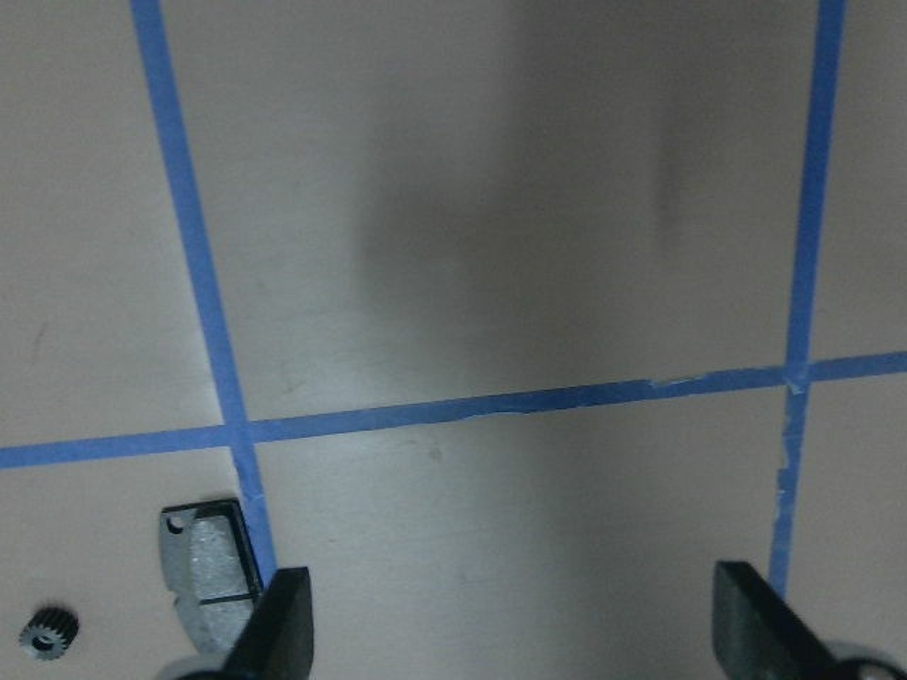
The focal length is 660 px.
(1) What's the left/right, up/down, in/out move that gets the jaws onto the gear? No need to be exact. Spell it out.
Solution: left by twenty centimetres; down by nine centimetres; forward by thirteen centimetres
